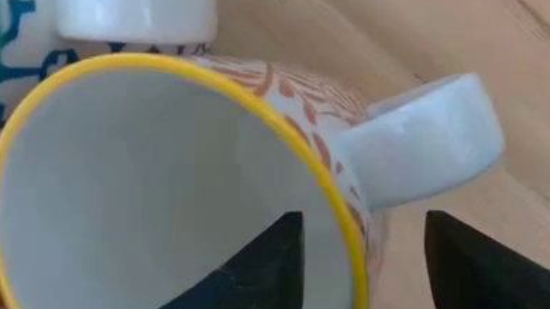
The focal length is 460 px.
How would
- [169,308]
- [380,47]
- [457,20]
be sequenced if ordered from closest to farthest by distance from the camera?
[169,308] → [457,20] → [380,47]

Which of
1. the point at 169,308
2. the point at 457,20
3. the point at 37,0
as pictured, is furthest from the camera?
the point at 457,20

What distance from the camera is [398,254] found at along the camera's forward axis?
33.7 centimetres

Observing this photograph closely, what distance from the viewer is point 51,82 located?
9.9cm

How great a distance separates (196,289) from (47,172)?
61mm

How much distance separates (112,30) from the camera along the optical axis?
0.333ft

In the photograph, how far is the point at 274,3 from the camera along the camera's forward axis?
0.333 meters

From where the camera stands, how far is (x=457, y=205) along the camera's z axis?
313mm

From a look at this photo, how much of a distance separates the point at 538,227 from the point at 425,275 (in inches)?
3.42

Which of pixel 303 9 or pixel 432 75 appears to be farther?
pixel 303 9

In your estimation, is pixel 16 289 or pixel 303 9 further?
pixel 303 9

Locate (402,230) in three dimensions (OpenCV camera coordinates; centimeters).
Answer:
(9.4, 5.6, 33.2)

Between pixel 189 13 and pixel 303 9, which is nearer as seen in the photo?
pixel 189 13

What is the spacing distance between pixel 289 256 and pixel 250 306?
0.067ft

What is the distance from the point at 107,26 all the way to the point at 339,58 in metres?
0.240

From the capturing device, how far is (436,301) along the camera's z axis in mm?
95

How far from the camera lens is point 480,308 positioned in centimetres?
7.4

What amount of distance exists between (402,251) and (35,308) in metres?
0.269

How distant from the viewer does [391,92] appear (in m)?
0.315

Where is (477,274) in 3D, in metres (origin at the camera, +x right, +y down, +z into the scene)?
(0.034, 0.020, 0.074)

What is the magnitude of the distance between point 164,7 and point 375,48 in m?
0.232

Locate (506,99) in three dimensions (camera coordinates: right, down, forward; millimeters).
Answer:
(153, -36, 288)

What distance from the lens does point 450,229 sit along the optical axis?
3.58 inches
